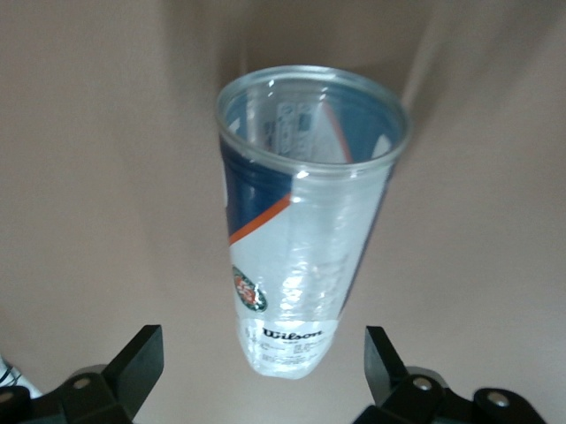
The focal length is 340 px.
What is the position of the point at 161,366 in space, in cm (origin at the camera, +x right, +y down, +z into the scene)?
(-5.5, 6.7, 15.1)

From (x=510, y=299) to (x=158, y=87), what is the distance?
0.289 meters

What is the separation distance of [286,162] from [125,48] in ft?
0.355

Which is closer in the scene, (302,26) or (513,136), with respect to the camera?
(302,26)

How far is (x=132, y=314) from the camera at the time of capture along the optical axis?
350 millimetres

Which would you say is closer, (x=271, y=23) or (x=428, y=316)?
(x=271, y=23)

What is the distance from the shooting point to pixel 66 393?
0.326 ft

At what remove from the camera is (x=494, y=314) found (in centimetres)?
28.3

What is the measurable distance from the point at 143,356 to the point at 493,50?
188 millimetres

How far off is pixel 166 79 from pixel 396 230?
0.161 metres

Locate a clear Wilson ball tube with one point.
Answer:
[305,238]

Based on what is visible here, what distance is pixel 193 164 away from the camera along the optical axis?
0.202m

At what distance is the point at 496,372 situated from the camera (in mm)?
362

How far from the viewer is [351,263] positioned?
154mm

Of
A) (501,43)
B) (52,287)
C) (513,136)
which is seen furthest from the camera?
(52,287)

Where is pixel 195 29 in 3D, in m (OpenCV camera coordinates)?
(-0.040, -0.081, 0.148)

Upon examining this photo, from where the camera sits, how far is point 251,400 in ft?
1.685

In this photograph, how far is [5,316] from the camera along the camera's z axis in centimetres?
38.5
